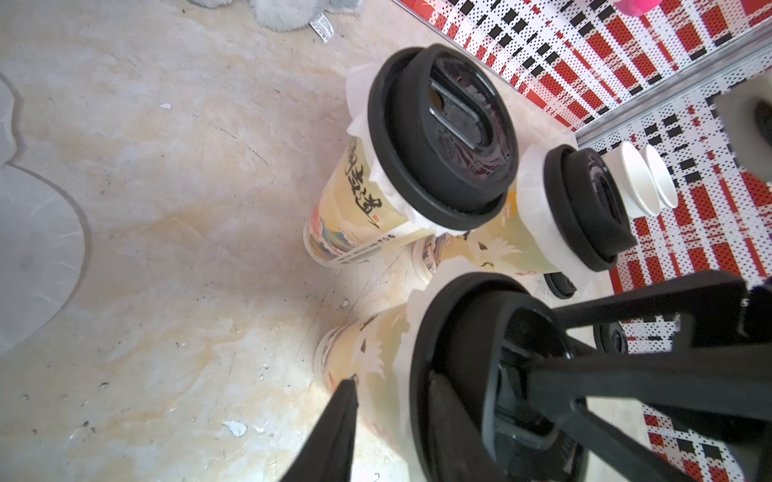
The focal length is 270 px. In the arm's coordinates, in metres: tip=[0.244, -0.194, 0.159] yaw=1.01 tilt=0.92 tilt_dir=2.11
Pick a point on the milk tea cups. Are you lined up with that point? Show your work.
Milk tea cups: at (356, 209)
Going straight down, the gripper lands at: (291, 358)
Error right in the image ≈ 0.002 m
Error up in the image ≈ 0.080 m
Image right, in the arm's axes = (cos(yaw), sin(yaw)) = (cos(1.01), sin(1.01)) = (0.532, 0.847)
Image up, in the arm's axes = (-sin(yaw), cos(yaw)) = (-0.847, 0.532)
Move = error right * image right + error up * image up = 0.002 * (0.532, 0.847) + 0.080 * (-0.847, 0.532) = (-0.067, 0.044) m
Goal = tip + move = (0.244, -0.194) + (-0.067, 0.044) = (0.177, -0.150) m
Length of the move = sqrt((-0.067)^2 + 0.044^2) = 0.080 m
Lined up (within 0.02 m)? 0.080 >= 0.02, so no
